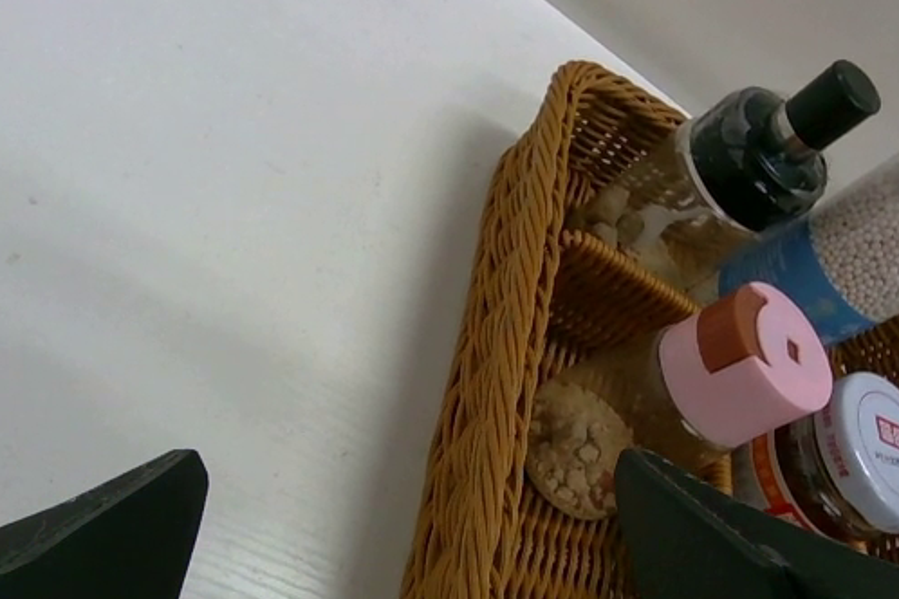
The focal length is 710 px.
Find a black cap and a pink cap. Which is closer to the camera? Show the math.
Black cap: pixel (842, 98), depth ≈ 25.6 cm
Pink cap: pixel (744, 365), depth ≈ 21.4 cm
Depths: 21.4 < 25.6
Answer: pink cap
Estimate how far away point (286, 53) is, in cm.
33.1
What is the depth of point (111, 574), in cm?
10.9
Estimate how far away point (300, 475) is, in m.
0.251
